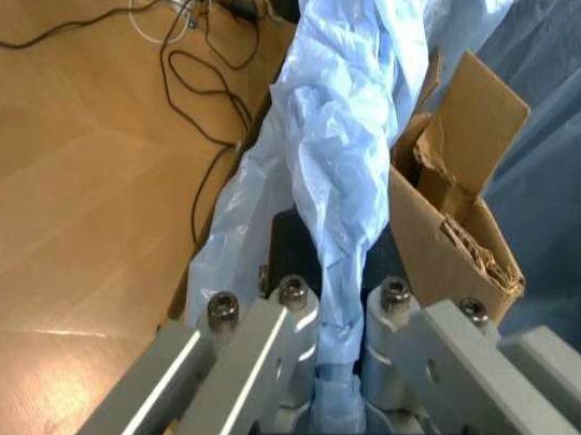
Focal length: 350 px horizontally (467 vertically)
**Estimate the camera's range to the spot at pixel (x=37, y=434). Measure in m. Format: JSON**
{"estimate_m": 0.664}

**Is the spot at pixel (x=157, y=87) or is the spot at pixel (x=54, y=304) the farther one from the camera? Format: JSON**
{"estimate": "spot at pixel (x=157, y=87)"}

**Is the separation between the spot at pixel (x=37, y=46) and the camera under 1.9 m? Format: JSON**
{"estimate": true}

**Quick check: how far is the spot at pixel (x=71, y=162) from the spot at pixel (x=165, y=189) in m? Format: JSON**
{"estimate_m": 0.219}

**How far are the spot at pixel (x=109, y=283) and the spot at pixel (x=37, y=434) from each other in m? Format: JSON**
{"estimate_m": 0.243}

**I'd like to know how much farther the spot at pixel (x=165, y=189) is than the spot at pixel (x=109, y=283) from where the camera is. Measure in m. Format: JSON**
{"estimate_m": 0.126}

